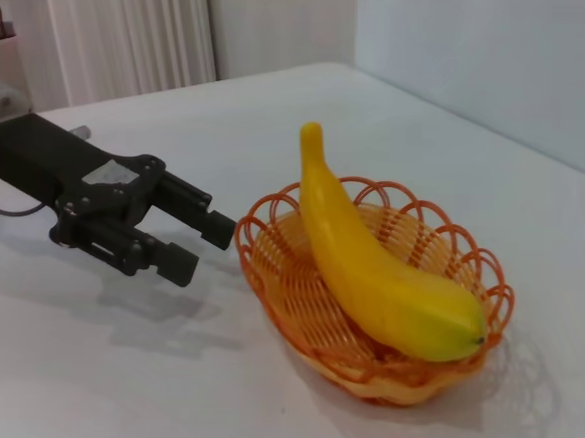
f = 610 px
the spot at pixel x=343, y=252 camera distance: 0.312 meters.
the spot at pixel x=107, y=322 to the spot at pixel x=127, y=132 straight line: 0.303 meters.
distance camera to the spot at pixel x=388, y=175: 0.503 meters.
the spot at pixel x=105, y=135 distance to camera: 0.608 meters.
